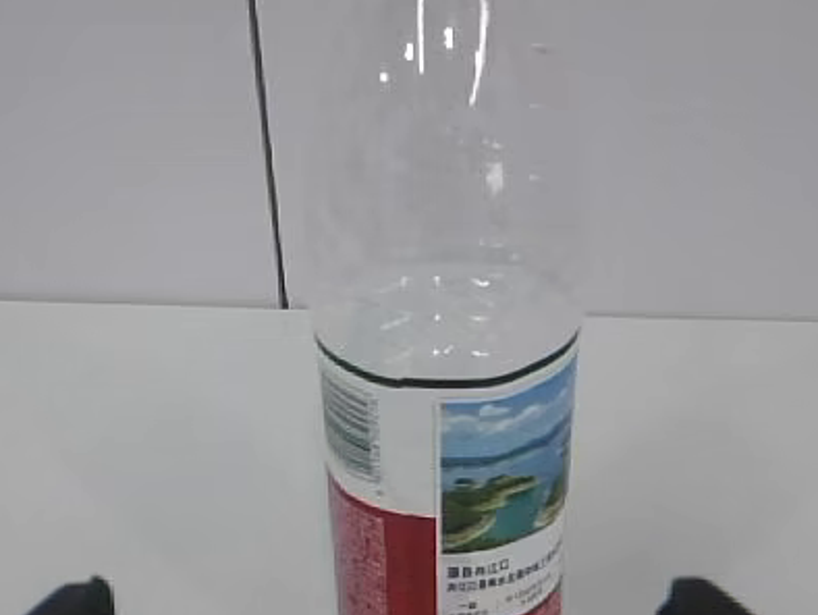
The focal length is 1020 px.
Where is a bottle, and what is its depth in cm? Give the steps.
Position in the image: (443, 302)
Edges: (321, 360), (575, 338)
Size in the image = sqrt((575 - 321)^2 + (360 - 338)^2) = 255 px
Physical size: about 5.7 cm
Distance from the camera = focal length * physical size / size in the image = 1020 * 5.7 / 255 = 22.8 cm
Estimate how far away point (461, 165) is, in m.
0.201
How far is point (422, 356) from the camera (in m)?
0.214
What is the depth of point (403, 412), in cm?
22.0
